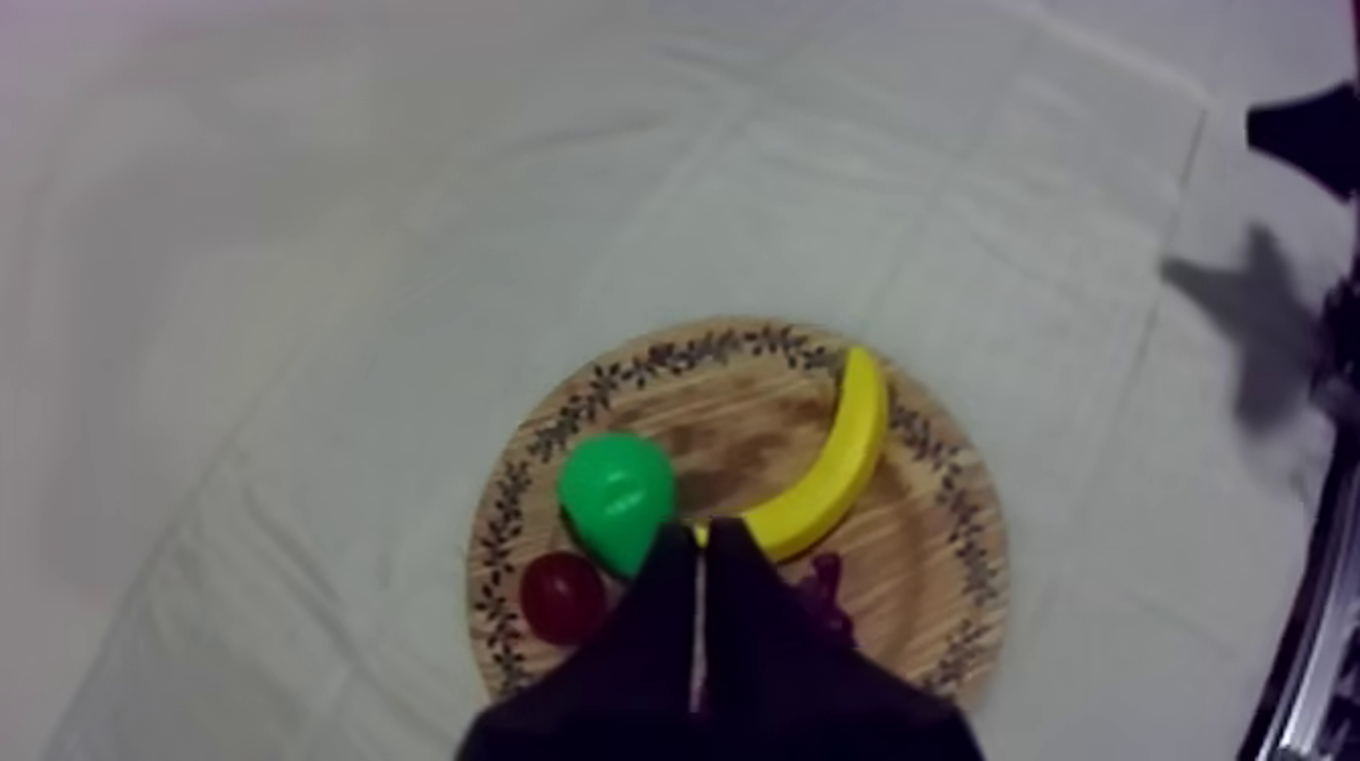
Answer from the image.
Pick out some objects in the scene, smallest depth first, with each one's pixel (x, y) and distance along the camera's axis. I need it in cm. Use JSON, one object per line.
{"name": "red toy apple", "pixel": [563, 602], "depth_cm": 42.5}
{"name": "yellow banana", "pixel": [792, 521], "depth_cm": 42.9}
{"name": "round wooden plate", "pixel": [741, 407], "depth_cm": 49.8}

